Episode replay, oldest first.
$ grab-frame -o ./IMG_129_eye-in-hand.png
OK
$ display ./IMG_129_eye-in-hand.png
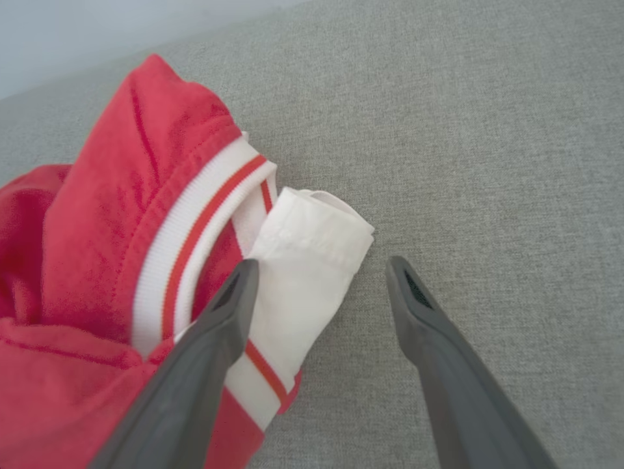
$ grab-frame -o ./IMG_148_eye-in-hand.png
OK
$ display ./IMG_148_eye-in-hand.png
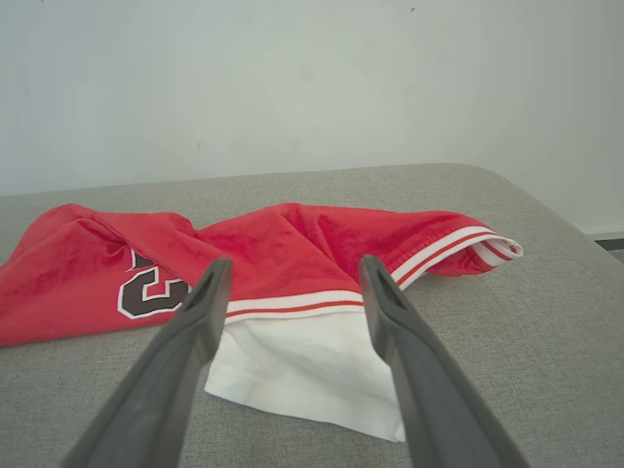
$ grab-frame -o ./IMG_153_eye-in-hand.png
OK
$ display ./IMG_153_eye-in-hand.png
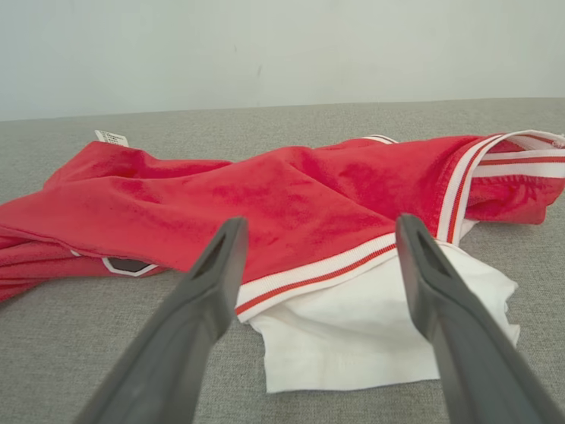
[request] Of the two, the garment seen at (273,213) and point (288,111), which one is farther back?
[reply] point (288,111)
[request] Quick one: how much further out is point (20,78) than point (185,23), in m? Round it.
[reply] 0.09 metres
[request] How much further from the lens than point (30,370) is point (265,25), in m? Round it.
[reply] 0.36 metres
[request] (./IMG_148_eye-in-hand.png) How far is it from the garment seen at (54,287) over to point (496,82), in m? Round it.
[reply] 0.70 metres
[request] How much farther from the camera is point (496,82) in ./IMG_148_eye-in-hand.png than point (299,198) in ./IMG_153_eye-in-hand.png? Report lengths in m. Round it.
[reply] 0.36 metres
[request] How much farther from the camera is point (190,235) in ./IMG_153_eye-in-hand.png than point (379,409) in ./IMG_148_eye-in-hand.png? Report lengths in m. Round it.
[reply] 0.04 metres
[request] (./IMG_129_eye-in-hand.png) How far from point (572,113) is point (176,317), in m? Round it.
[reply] 0.19 metres
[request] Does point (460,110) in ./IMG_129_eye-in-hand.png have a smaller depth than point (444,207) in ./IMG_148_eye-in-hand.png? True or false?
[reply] true
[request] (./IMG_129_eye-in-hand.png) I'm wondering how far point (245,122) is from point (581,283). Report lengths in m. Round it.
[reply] 0.20 metres
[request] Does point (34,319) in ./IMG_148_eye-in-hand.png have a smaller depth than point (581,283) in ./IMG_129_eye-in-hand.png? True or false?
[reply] false
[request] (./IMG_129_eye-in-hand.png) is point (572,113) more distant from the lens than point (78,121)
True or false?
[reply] false
